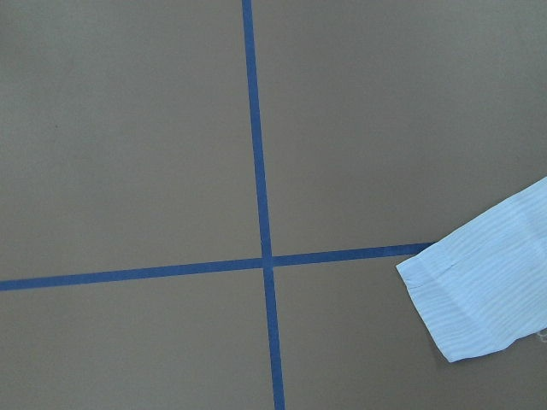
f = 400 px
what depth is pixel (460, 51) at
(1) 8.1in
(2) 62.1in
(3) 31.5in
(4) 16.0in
4
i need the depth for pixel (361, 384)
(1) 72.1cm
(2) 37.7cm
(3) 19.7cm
2
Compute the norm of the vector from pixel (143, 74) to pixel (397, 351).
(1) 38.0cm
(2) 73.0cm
1
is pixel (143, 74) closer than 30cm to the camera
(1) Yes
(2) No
2
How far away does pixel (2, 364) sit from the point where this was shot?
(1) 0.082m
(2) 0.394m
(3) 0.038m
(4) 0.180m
2
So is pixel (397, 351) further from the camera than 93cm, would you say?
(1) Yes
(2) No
2
